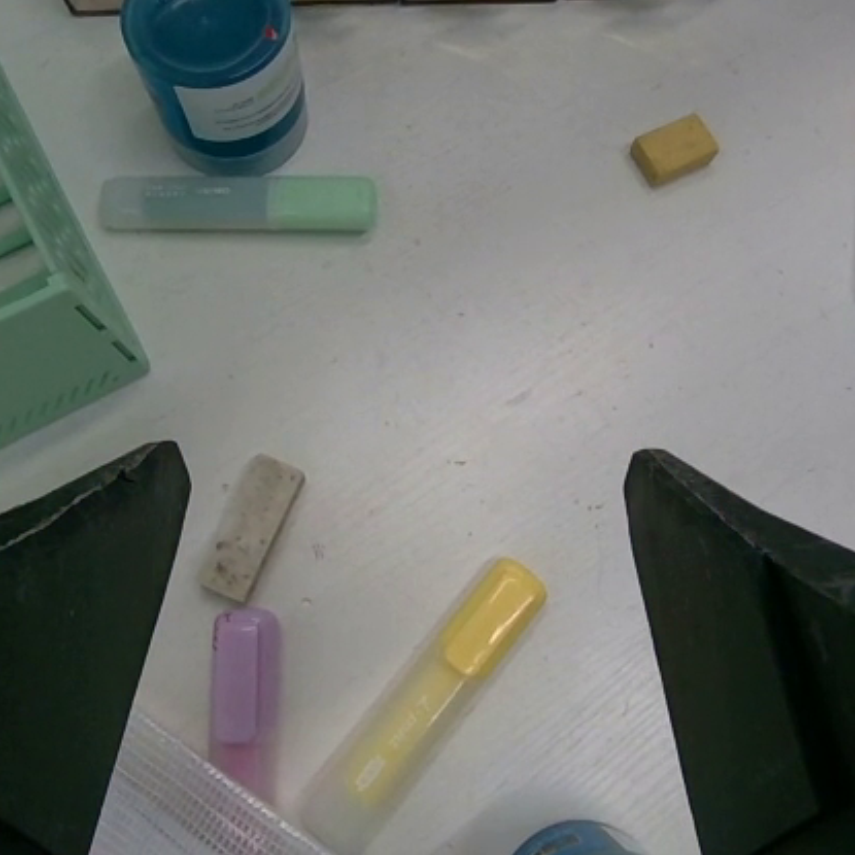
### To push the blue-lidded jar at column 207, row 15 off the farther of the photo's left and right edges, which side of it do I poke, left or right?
left

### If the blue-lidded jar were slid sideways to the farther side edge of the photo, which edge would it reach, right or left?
right

